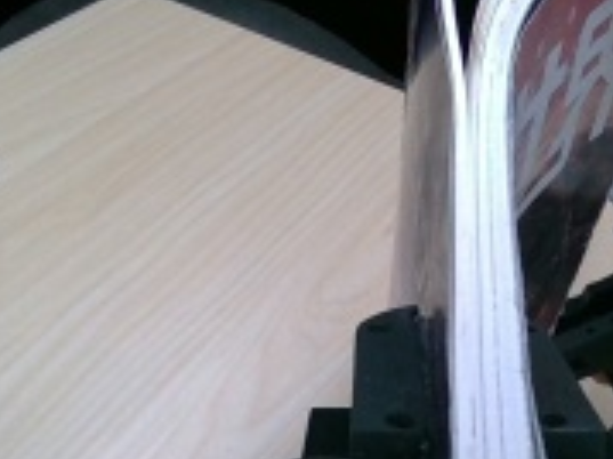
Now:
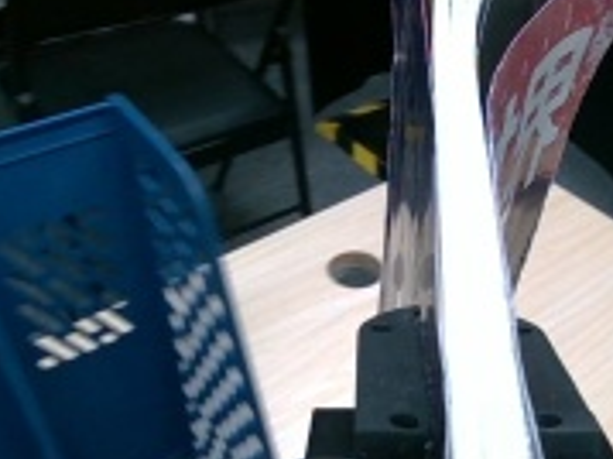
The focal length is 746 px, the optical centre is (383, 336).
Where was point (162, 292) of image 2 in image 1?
out of view
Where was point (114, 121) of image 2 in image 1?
out of view
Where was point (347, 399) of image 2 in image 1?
out of view
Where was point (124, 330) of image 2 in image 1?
out of view
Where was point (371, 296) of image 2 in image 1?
out of view
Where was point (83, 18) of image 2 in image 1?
out of view
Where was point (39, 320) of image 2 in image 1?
out of view
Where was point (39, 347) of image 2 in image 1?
out of view
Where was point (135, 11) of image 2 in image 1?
out of view
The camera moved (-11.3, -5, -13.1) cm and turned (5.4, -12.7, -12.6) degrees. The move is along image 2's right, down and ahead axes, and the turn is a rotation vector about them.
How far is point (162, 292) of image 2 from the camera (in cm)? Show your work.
Same point in image 1: out of view, so can't triangulate
Depth ≈ 38.2 cm
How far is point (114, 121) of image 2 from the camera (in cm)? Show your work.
Same point in image 1: out of view, so can't triangulate
Depth ≈ 32.5 cm
